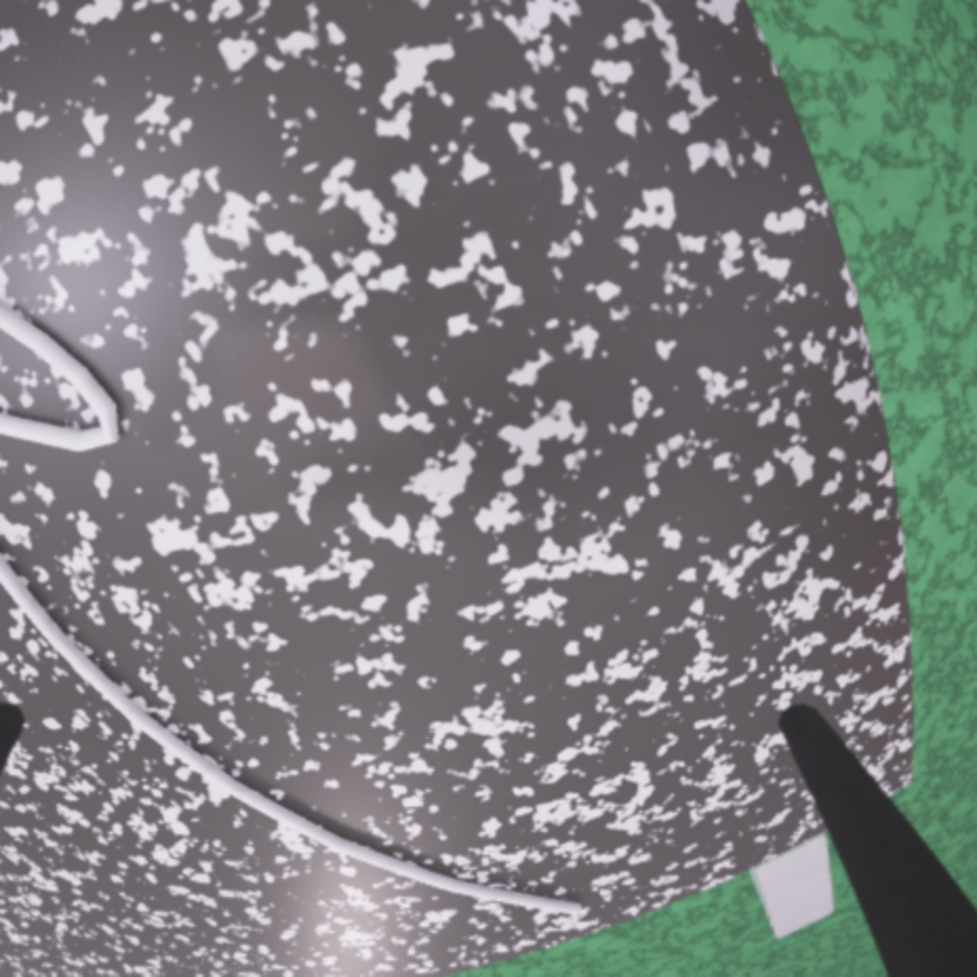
What left/right and up/down correction puts the spot at pixel (540, 794) dead ahead of the jaws? Round it. Write numbers in words. four centimetres right, nine centimetres down
What left/right and up/down correction puts the spot at pixel (340, 380) dead ahead of the jaws? Round it. Write numbers in words. one centimetre left, three centimetres up
Left of the end effector or right of it, where's the spot at pixel (567, 580)? right
